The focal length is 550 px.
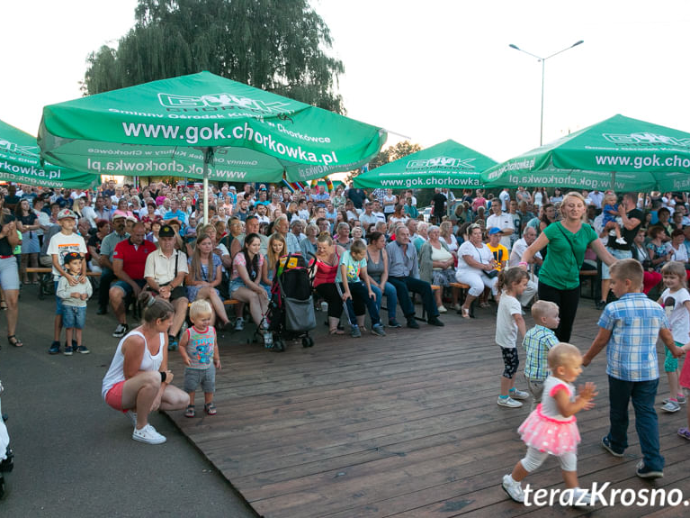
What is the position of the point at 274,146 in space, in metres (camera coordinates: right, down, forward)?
(-0.67, -1.07, 5.21)

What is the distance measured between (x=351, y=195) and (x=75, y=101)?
13547 mm

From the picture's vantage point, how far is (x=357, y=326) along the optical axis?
7.61m

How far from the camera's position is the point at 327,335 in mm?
7549

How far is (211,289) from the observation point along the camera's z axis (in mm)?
7020

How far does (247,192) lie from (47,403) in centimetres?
1442

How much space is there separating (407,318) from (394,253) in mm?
1055

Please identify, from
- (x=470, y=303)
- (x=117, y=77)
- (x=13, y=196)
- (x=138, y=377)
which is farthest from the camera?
(x=117, y=77)

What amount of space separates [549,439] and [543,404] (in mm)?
206

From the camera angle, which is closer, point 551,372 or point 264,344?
point 551,372

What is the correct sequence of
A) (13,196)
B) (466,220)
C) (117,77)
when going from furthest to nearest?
(117,77) → (466,220) → (13,196)

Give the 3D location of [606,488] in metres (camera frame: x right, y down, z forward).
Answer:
(1.58, 1.38, 3.33)

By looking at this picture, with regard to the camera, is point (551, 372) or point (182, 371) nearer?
point (551, 372)

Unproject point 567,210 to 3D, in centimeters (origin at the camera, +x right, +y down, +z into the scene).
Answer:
(194, -42, 483)

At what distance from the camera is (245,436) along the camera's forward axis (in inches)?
161

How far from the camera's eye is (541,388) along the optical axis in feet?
13.1

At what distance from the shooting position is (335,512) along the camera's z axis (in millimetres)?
3039

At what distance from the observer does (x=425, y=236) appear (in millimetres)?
10338

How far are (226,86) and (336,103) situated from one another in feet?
75.3

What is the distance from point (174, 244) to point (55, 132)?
7.62 feet

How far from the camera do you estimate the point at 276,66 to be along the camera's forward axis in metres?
27.8

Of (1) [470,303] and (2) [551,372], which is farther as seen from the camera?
(1) [470,303]

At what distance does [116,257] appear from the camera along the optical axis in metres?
7.30
